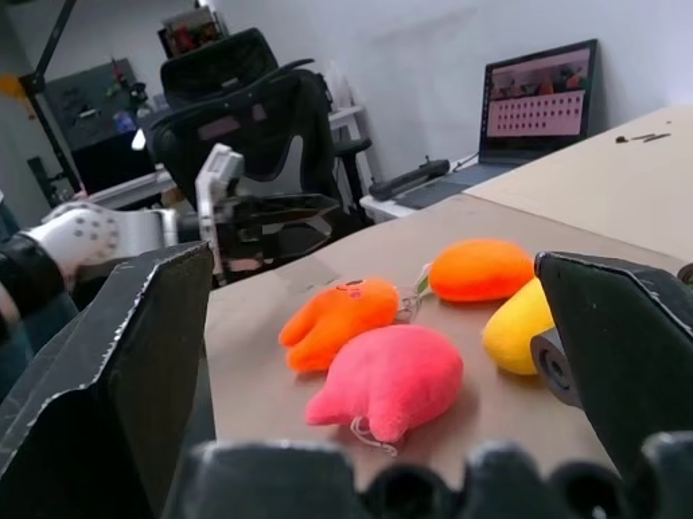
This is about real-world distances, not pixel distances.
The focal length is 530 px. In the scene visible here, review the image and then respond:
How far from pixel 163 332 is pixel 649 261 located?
448 millimetres

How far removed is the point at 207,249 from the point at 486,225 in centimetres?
53.9

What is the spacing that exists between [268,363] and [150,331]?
41.4cm

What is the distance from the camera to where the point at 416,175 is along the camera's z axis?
47.36 inches

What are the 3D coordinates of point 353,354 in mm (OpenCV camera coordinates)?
(4, 63, 357)

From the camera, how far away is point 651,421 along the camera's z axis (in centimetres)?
7.0

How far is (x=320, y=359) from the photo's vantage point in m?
0.43

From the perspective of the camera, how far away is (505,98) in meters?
1.10

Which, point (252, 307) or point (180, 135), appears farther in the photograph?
point (180, 135)

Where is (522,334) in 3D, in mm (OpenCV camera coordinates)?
(110, 46, 334)

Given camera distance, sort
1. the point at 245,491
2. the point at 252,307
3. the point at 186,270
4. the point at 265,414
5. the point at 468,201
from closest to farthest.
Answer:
the point at 245,491, the point at 186,270, the point at 265,414, the point at 252,307, the point at 468,201

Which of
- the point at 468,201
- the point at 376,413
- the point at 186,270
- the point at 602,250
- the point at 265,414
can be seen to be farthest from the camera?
the point at 468,201

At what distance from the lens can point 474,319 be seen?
435 millimetres

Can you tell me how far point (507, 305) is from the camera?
1.188 feet

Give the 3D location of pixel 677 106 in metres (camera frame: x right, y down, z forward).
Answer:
(0.508, -0.235, 0.802)

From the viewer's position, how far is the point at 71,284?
409mm

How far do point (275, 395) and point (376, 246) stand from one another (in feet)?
0.94

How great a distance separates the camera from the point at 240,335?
0.54 metres

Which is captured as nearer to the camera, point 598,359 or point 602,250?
point 598,359

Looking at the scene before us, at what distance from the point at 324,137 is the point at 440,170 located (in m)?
0.31

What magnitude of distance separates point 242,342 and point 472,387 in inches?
9.71

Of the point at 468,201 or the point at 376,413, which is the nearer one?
the point at 376,413

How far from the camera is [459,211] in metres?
0.69
